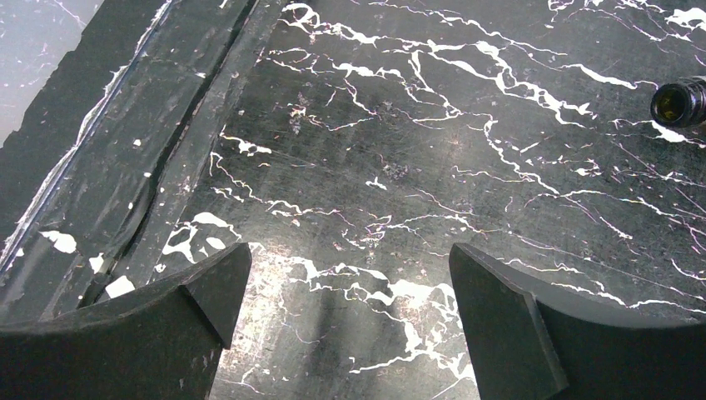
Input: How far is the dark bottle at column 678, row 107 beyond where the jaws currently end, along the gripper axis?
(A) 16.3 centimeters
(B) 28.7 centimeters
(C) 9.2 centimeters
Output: (C) 9.2 centimeters
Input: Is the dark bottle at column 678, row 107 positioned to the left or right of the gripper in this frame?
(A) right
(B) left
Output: (A) right
